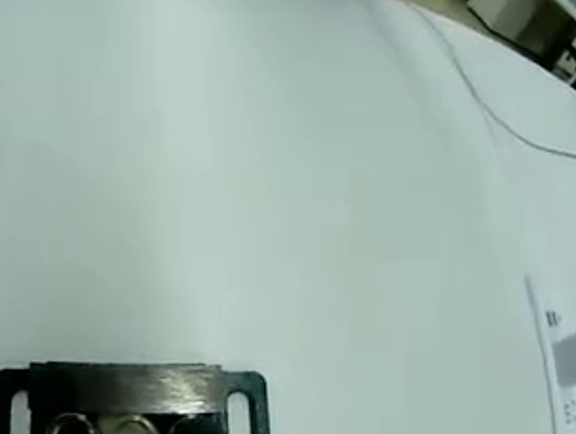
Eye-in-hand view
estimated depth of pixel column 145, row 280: 0.204 m
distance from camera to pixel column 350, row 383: 0.214 m
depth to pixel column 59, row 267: 0.190 m
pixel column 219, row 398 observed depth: 0.146 m
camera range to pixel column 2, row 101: 0.233 m
